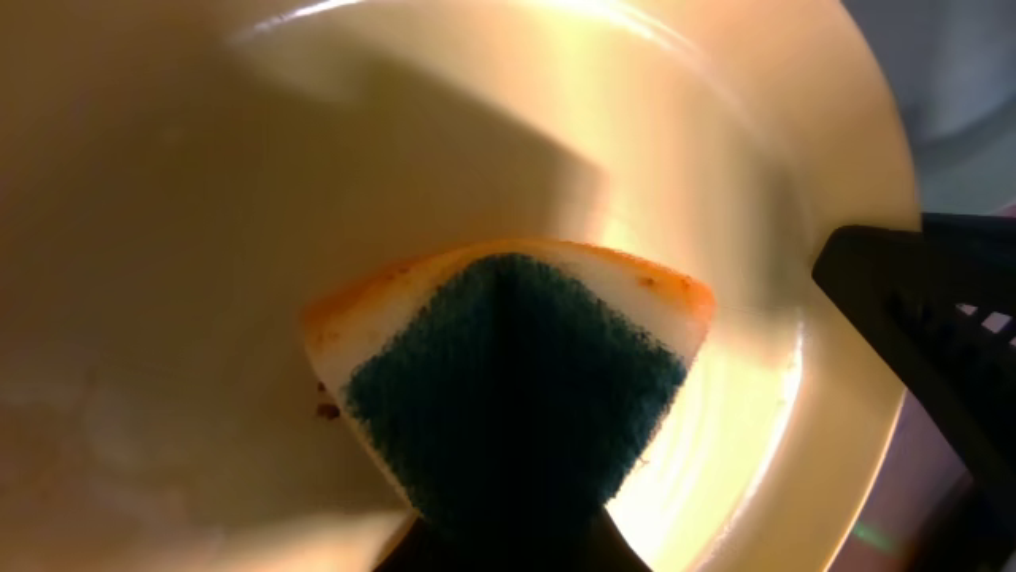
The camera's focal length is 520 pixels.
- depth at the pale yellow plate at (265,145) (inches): 2.7
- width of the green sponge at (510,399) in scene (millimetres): 31
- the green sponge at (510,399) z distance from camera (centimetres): 6.1
